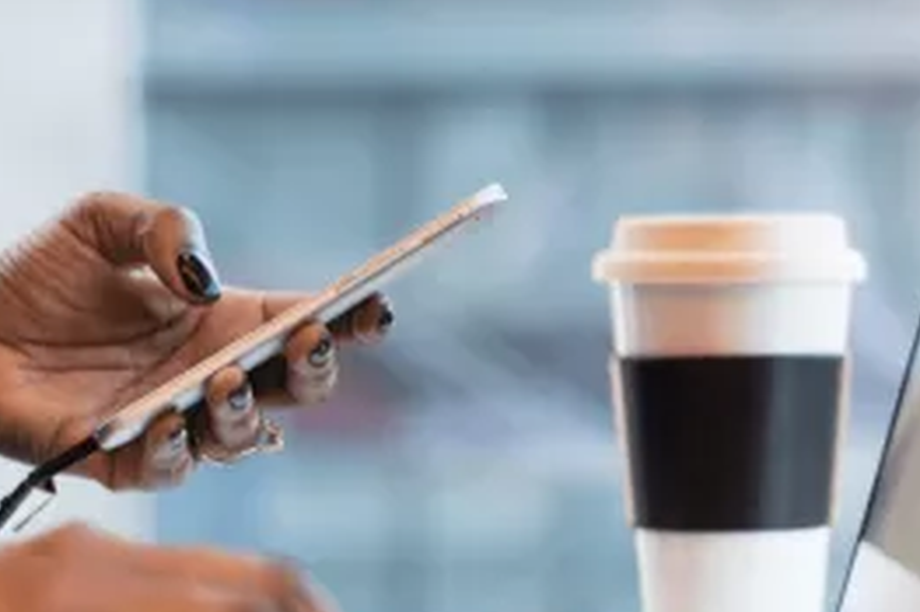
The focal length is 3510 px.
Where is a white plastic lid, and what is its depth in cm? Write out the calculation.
Location: (729, 250)
Edge pixels: (592, 260), (855, 250)
Size in pixels = sqrt((855 - 592)^2 + (260 - 250)^2) = 263 px
True size: about 8.8 cm
Depth = focal length * true size / size in pixels = 3510 * 8.8 / 263 = 117.4 cm
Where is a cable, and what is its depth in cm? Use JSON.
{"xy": [33, 484], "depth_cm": 112.6}
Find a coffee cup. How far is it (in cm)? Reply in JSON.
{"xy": [729, 410], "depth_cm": 119.1}
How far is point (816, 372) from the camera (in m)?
1.20
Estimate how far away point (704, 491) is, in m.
1.20
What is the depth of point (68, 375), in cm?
123.8
